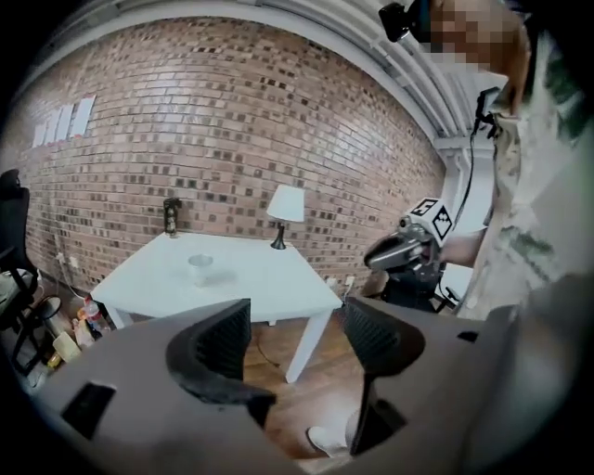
[request] Is it the spot at pixel <338, 150> or the spot at pixel <175, 287> that's closer to the camera?
[reply] The spot at pixel <175, 287>.
[request] For this image, determine the depth of the spot at pixel <199, 255>.
[reply] ~384 mm.
[request] how far away is the spot at pixel <231, 141> from the camera in this shot
[reply] ~662 mm.
[request] the depth at the spot at pixel <236, 284>?
[reply] ~431 mm.
